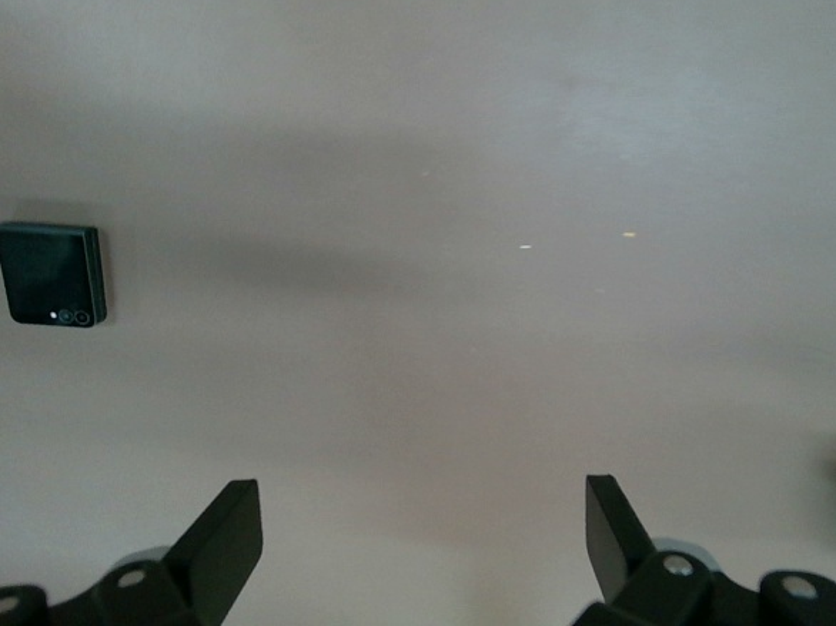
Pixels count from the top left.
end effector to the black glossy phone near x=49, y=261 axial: 0.283m.
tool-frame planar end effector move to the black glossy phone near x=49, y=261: Left 0.315m, up 0.047m.
